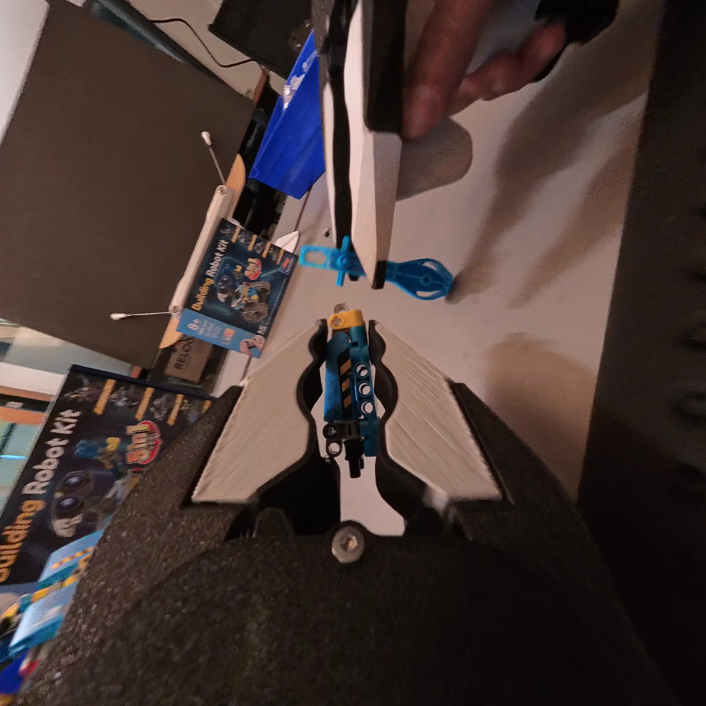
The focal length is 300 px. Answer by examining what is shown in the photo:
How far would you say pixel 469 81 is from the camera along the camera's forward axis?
14.9 centimetres

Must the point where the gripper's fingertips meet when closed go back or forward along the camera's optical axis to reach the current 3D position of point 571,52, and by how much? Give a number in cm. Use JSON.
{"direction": "forward", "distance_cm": 2.8}

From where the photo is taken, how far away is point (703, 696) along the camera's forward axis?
68 mm

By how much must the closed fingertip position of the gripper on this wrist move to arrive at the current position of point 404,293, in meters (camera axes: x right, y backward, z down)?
(0.042, -0.087, -0.034)

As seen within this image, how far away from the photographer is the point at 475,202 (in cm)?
20.6

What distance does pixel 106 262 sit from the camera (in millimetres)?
434

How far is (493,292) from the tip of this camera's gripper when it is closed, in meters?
0.086

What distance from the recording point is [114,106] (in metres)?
0.422

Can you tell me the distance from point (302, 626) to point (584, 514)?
0.339 feet

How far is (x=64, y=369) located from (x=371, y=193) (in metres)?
4.101

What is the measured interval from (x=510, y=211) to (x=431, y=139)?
0.077m

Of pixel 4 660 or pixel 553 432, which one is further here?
pixel 4 660

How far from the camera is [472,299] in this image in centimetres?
18.2

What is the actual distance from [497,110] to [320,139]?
0.342 metres

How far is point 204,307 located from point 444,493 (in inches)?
18.51

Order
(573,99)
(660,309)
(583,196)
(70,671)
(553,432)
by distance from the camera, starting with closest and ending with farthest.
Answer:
(70,671) < (660,309) < (553,432) < (583,196) < (573,99)

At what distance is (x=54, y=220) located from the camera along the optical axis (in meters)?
0.421

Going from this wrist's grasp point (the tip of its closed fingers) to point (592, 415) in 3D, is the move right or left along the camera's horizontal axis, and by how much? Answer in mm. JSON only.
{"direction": "right", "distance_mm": 85}

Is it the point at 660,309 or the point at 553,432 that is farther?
the point at 553,432

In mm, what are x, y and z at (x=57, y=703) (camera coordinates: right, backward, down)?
(-38, -38, 45)

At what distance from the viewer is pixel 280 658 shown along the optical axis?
4.0 cm

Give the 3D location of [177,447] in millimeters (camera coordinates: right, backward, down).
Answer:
(-44, -73, 23)

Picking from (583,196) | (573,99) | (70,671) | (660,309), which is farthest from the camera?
(573,99)

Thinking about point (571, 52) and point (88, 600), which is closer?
point (88, 600)

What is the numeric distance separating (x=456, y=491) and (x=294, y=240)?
0.546 meters

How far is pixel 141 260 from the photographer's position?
0.440m

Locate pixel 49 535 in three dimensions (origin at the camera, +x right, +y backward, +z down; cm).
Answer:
(-37.6, -36.8, 22.6)
